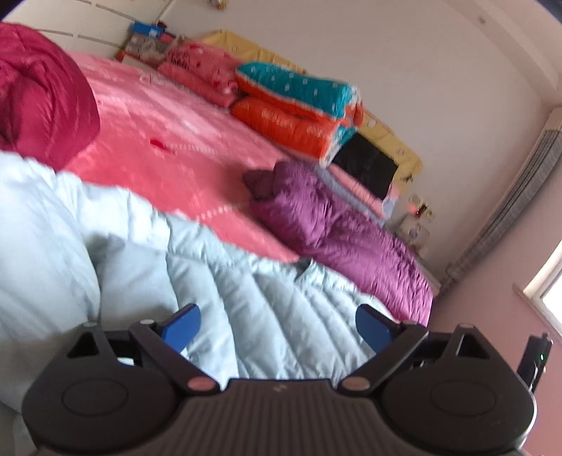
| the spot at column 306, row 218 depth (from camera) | 0.45 meters. |
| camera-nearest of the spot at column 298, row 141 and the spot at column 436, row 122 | The spot at column 298, row 141. |
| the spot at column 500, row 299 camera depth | 1.15 meters. |
